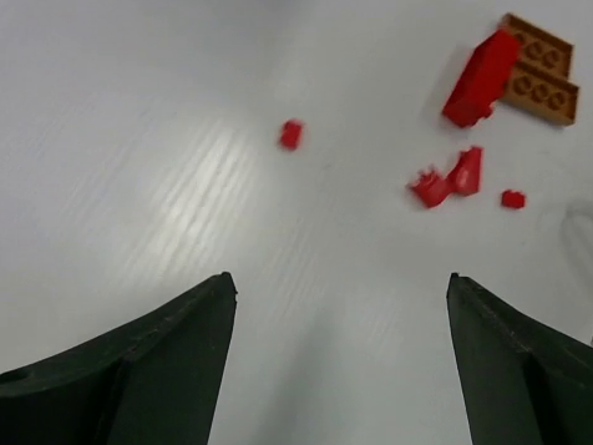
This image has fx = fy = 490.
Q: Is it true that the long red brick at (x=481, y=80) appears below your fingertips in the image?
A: No
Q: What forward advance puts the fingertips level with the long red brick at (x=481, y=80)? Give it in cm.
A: 19.8 cm
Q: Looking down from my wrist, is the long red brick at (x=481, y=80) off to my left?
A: No
